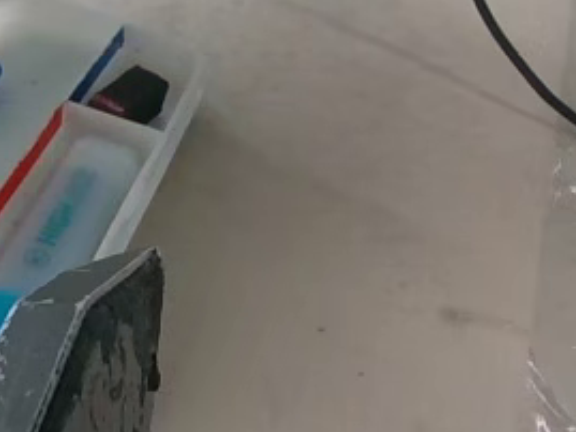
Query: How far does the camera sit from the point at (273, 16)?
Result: approximately 15.6 in
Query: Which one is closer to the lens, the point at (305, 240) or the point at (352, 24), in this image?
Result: the point at (305, 240)
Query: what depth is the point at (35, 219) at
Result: approximately 10.5 in
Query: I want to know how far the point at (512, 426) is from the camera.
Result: approximately 10.1 in
